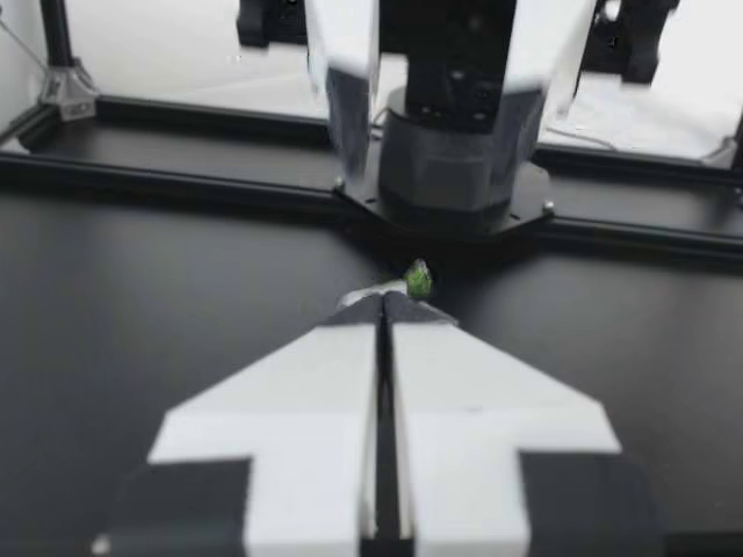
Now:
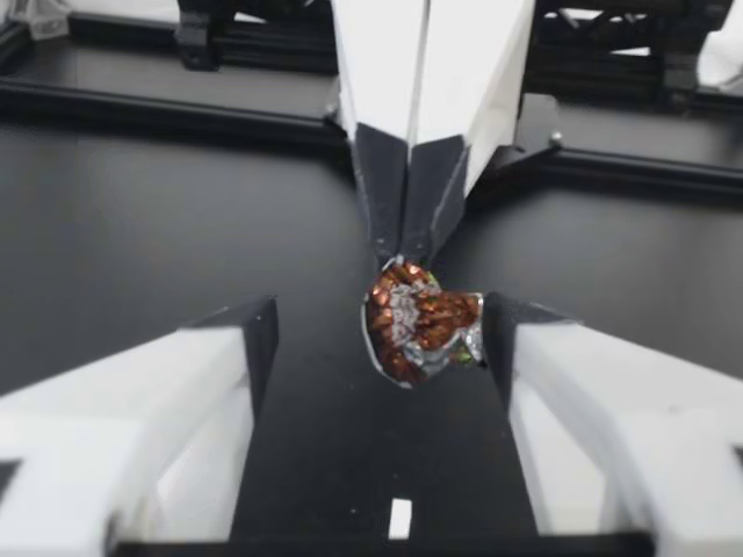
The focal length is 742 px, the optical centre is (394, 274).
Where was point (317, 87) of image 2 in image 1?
[325, 162]
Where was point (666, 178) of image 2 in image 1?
[655, 243]
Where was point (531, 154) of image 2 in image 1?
[525, 221]
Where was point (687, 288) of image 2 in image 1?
[676, 345]
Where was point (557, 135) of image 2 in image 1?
[550, 204]
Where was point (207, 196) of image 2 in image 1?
[219, 261]
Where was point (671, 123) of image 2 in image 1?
[660, 194]
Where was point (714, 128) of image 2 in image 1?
[700, 198]
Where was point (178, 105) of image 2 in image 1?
[194, 177]
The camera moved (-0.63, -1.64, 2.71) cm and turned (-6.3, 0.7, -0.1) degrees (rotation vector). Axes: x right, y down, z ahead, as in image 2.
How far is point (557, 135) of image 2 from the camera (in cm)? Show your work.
In image 1: (550, 204)
Lens distortion: small
Corrected for the turn = (550, 204) rotated by (6.3, -0.7, 0.1) degrees = (543, 121)
Shift in x = 543 - 557 = -14 px
Pixels from centre = 543 - 394 = 149 px
Depth = (focal length * move right - pixels from centre * move ahead) / shift = (742 * (-0.63) - 149 * 2.71) / (-14) = (-467.46 - 403.79) / (-14) = -871.25 / (-14) = 62.2 cm
